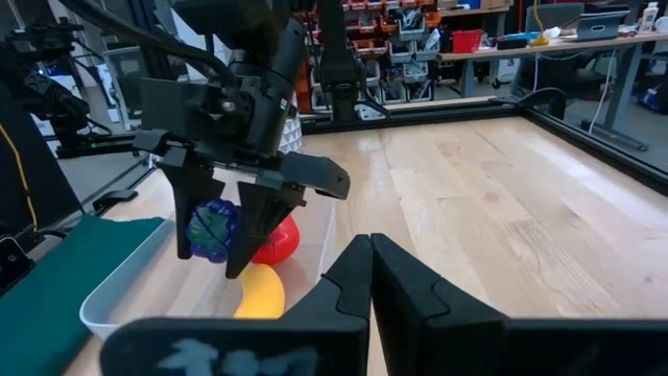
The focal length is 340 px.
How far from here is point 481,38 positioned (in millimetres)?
2270

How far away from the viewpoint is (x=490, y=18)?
3430 mm

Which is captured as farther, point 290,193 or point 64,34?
point 64,34

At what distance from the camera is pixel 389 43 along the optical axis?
2152 millimetres

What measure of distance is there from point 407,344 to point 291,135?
52.9 centimetres

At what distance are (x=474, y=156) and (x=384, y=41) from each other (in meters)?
1.88

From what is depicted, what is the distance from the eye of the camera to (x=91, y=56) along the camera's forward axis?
3.36m

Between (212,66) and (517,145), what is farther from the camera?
(517,145)

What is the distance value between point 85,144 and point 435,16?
203.3 centimetres

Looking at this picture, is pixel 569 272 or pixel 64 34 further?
pixel 64 34

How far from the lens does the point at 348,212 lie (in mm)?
423

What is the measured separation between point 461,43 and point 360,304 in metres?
2.52

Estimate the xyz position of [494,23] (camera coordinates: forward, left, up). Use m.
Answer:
(3.436, -1.619, 1.711)

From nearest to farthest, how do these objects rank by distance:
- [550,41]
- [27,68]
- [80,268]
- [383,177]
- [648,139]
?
[80,268], [383,177], [27,68], [550,41], [648,139]

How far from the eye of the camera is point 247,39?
22.7 centimetres

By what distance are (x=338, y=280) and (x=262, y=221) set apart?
0.628 ft

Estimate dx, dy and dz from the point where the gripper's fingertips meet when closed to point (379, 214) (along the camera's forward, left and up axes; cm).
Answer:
(30.5, -4.2, -1.1)

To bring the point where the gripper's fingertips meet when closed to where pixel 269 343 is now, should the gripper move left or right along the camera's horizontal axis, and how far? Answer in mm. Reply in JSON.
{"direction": "left", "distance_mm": 17}

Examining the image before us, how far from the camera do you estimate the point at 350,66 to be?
0.63 meters

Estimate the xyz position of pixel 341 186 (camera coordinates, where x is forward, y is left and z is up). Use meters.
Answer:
(0.240, -0.004, 0.003)

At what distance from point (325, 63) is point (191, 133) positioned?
1.528 feet

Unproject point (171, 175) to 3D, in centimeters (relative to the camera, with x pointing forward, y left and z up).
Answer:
(26.4, 12.9, 1.2)

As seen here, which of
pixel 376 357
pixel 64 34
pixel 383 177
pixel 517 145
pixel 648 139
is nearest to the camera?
pixel 376 357

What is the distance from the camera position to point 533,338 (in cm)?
3.5

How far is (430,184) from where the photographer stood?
469 millimetres

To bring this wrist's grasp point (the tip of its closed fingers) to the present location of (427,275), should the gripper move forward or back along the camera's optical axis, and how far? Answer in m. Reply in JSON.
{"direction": "back", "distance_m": 0.035}

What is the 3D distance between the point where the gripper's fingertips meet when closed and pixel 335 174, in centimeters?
12.3
